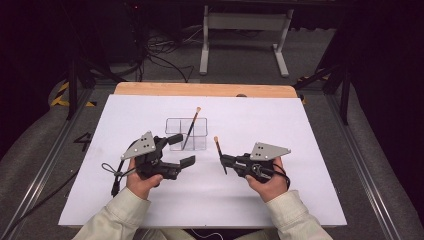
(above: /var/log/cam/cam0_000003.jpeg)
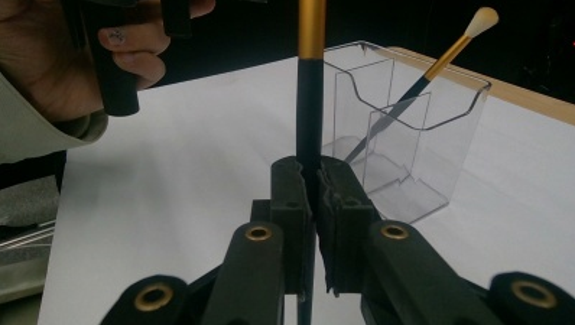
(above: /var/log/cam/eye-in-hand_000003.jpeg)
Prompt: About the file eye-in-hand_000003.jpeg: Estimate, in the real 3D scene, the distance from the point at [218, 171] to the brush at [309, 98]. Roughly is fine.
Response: 24 centimeters

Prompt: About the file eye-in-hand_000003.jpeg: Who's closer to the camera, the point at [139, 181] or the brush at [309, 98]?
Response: the brush at [309, 98]

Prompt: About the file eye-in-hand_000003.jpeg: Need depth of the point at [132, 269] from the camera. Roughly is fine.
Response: 22 centimeters

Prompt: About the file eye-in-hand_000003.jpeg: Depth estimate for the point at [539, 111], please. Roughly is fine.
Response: 40 centimeters

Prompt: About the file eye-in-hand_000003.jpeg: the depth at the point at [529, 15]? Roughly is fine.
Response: 128 centimeters

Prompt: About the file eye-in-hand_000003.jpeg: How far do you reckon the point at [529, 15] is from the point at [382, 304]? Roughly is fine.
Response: 166 centimeters

